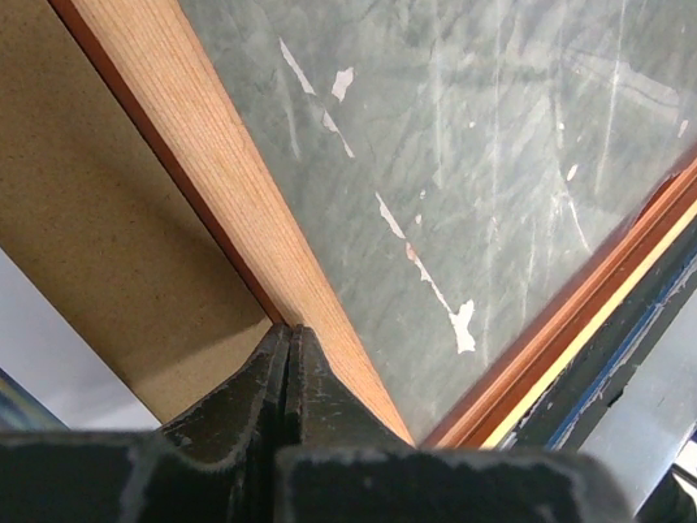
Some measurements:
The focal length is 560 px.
Prompt: The point at (x=288, y=142): less than 3 inches from camera? (Y/N)
Response: N

Prompt: Of the point at (x=648, y=452) and the point at (x=66, y=3), which has the smaller depth?
Response: The point at (x=66, y=3)

Prompt: quick q: the point at (x=327, y=189) under 3 inches from the cam? (Y/N)
Response: N

Prompt: Which one is less deep in the scene, the point at (x=170, y=111) or the point at (x=221, y=242)?
Response: The point at (x=170, y=111)

Prompt: What distance is the point at (x=455, y=258) from the camera at?
Response: 8.6 inches

Prompt: Can you estimate how far the point at (x=221, y=242) is from the point at (x=648, y=452)?
Response: 24.9 inches

